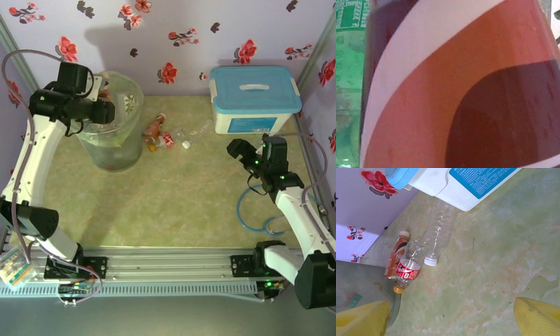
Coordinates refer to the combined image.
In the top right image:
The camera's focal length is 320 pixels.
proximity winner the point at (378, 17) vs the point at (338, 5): the point at (378, 17)
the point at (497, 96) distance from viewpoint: 0.060 metres
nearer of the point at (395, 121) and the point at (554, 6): the point at (395, 121)
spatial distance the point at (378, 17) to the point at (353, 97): 0.092 metres
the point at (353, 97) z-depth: 0.157 metres
